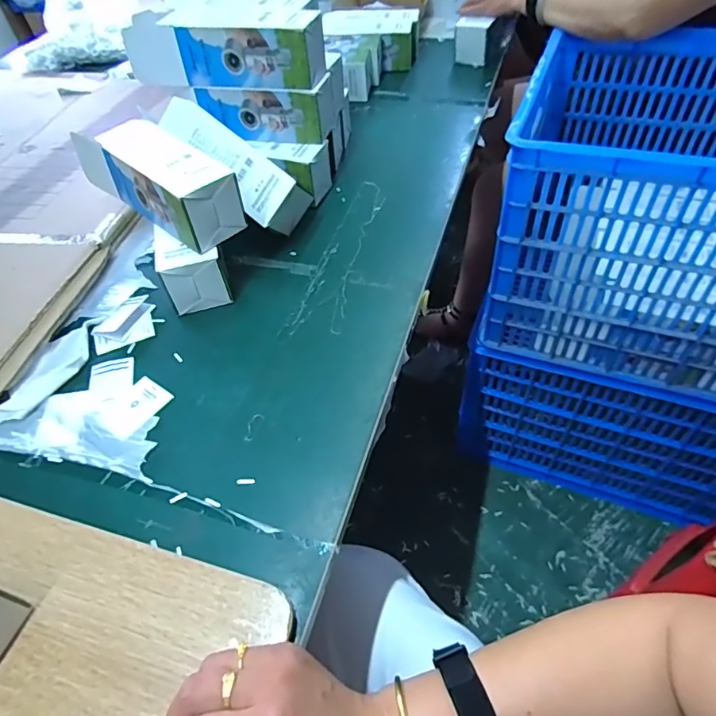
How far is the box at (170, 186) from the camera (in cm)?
58.1
